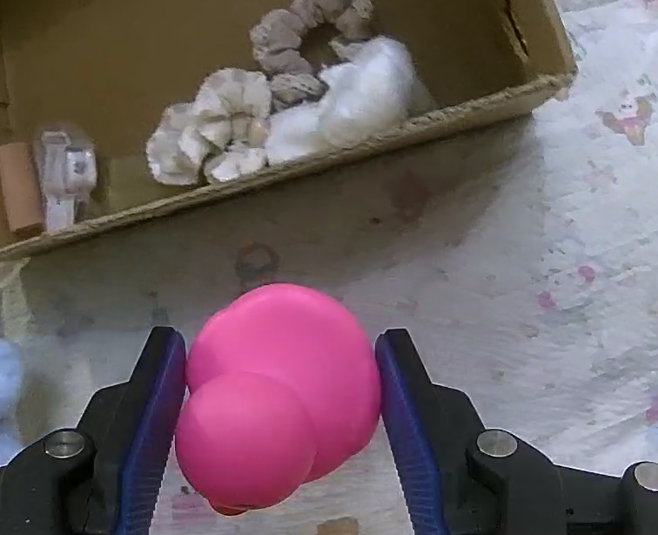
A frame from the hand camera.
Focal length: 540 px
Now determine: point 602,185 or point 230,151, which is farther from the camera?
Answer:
Point 230,151.
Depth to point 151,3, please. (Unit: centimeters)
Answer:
23.6 centimetres.
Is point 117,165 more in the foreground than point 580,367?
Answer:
No.
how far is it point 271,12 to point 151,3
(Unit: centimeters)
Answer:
7.4 centimetres.
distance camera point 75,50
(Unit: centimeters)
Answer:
25.3 centimetres.
